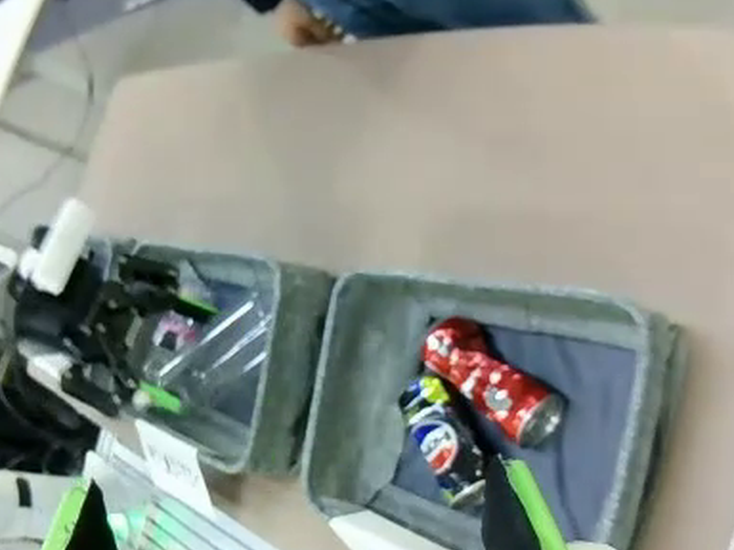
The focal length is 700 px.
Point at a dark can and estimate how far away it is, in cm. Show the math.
Position in the image: (444, 438)
Edges: (422, 454), (469, 428)
Size in pixels = sqrt((469 - 422)^2 + (454 - 428)^2) = 54 px
Actual size ≈ 4.4 cm
Depth = focal length * actual size / size in pixels = 700 * 4.4 / 54 = 57.0 cm
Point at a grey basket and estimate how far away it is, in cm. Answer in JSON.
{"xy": [295, 291], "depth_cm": 67.4}
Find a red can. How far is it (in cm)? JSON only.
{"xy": [528, 411], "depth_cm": 50.4}
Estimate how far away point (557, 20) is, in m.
0.900
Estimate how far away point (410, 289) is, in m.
0.620
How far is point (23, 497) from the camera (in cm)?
106.8
